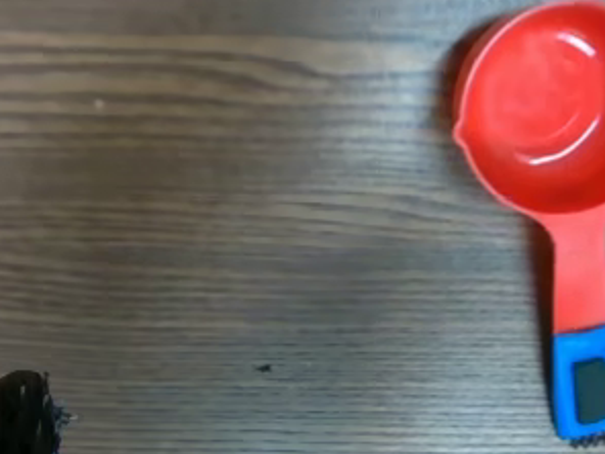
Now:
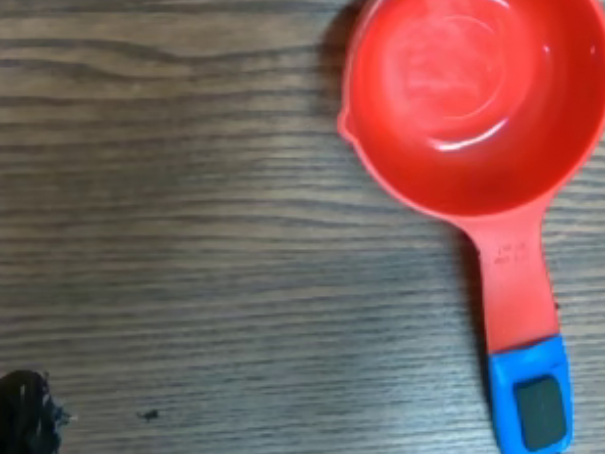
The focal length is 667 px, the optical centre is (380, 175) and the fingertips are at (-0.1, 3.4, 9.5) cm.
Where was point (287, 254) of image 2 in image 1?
[391, 240]
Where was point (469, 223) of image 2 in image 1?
[547, 220]
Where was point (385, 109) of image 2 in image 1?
[484, 125]
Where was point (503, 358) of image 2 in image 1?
[565, 339]
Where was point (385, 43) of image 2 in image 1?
[488, 73]
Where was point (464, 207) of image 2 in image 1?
[544, 206]
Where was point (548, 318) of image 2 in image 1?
out of view
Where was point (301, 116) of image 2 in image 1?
[412, 127]
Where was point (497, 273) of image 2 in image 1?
[568, 263]
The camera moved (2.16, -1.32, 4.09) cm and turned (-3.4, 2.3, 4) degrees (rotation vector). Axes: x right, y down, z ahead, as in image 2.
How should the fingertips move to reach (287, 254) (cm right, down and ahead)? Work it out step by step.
Match in image 1: (391, 240)
Lens distortion: small
Without the rotation = (391, 240) rotated by (3.4, -2.3, -4) degrees = (367, 200)
Disparity in x = 367 - 287 = 80 px
Pixels from centre = 367 - 380 = -13 px
Depth = (focal length · move right - pixels from centre · move ahead) / disparity = (667 · 2.16 - (-13) · 4.09) / 80 = (1440.72 - (-53.17)) / 80 = 1493.89 / 80 = 18.7 cm
Right of the camera = (x - centre x) · depth / focal length = (287 - 380) · 18.7 / 667 = -2.6 cm
Down from the camera = (y - centre y) · depth / focal length = (254 - 175) · 18.7 / 667 = 2.2 cm
Offset = (right, down, depth) - fingertips = (-2.6, 2.2, 18.7) - (-0.1, 3.4, 9.5) = (-2.5, -1.2, 9.2) cm
If I closed now, would that point be between the fingertips? no
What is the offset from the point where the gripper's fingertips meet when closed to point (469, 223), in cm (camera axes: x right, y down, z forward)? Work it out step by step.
Match in image 1: (547, 220)
Lens distortion: small
Without the rotation = (547, 220) rotated by (3.4, -2.3, -4) degrees = (520, 169)
Disparity in y = 169 - 223 = -54 px
Pixels from centre = 169 - 175 = -6 px
Depth = (focal length · move down - pixels from centre · move ahead) / disparity = (667 · (-1.32) - (-6) · 4.09) / (-54) = (-880.44 - (-24.54)) / (-54) = -855.9 / (-54) = 15.8 cm
Right of the camera = (x - centre x) · depth / focal length = (469 - 380) · 15.8 / 667 = 2.1 cm
Down from the camera = (y - centre y) · depth / focal length = (223 - 175) · 15.8 / 667 = 1.1 cm
Offset = (right, down, depth) - fingertips = (2.1, 1.1, 15.8) - (-0.1, 3.4, 9.5) = (2.2, -2.3, 6.3) cm
If I closed now, would that point be between the fingertips? no
